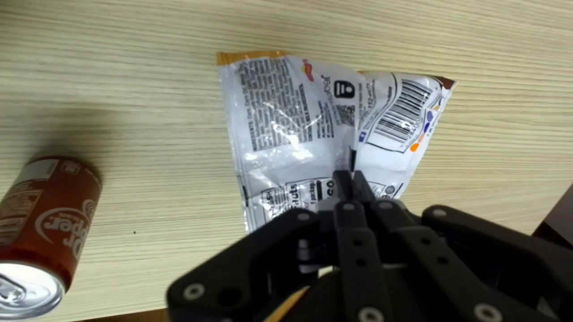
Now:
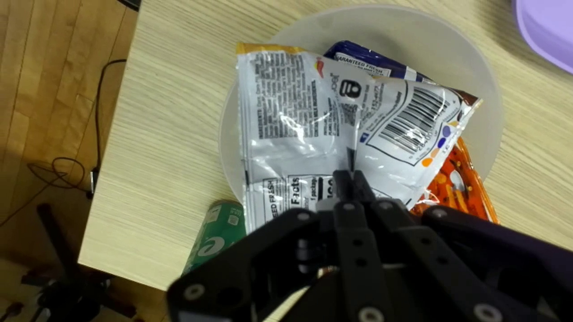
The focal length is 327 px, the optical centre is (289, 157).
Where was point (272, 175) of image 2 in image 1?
moved
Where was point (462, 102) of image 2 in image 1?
moved
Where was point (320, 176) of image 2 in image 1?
moved
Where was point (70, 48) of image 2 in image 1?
out of view
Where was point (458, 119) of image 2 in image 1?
moved
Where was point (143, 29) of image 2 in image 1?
out of view
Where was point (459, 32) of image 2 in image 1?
out of view
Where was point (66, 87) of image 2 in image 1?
out of view
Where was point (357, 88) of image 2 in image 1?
moved
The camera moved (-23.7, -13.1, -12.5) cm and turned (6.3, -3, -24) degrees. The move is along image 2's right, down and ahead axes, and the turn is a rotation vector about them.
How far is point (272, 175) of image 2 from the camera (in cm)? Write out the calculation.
Match in image 1: it moved, so can't triangulate
Depth by eye ~ 16.7 cm
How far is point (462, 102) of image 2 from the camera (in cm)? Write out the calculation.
Match in image 1: it moved, so can't triangulate
Depth by eye ~ 16.6 cm
